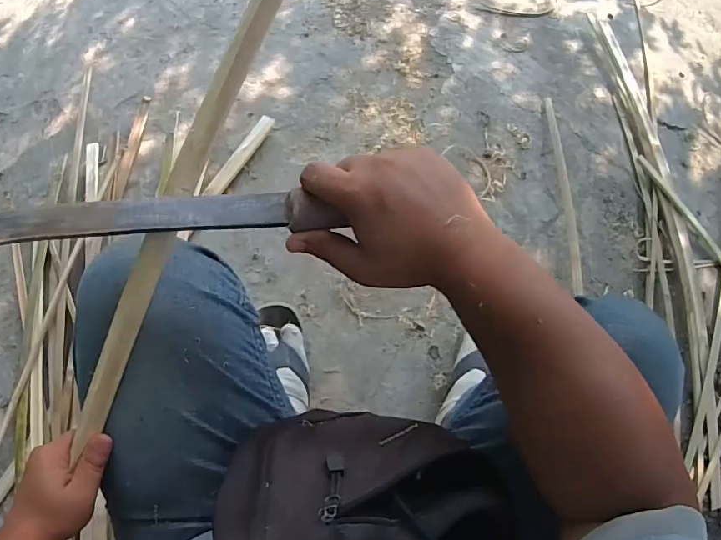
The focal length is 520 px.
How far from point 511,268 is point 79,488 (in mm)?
363

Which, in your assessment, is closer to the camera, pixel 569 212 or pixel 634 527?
pixel 634 527

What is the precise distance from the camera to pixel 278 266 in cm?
82.4

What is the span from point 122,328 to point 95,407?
0.071 meters

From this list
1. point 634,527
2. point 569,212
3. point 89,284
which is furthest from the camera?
point 569,212

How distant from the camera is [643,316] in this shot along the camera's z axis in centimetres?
38.2

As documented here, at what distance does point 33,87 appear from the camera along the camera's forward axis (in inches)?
36.27

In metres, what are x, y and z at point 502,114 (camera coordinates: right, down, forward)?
(0.283, -0.299, 0.939)

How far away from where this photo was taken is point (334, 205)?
13.59 inches

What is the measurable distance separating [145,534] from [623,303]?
44.8 cm

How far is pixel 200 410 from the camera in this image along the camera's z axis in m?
0.381

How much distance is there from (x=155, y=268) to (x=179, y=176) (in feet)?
0.240

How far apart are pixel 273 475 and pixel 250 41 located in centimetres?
32.0

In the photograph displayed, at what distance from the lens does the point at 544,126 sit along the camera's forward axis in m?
0.937

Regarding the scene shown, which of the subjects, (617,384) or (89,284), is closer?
(617,384)

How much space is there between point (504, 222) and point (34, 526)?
80.5 cm

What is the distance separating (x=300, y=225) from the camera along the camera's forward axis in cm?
35.4

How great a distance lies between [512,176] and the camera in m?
0.897

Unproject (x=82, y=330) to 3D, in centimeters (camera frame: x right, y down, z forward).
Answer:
(-23.1, 4.9, 38.3)

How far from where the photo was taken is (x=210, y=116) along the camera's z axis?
1.185ft

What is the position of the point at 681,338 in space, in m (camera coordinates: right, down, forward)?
(0.613, 0.109, 0.821)

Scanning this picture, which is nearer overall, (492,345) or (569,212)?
(492,345)

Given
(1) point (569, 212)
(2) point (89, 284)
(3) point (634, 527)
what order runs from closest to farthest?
(3) point (634, 527) → (2) point (89, 284) → (1) point (569, 212)
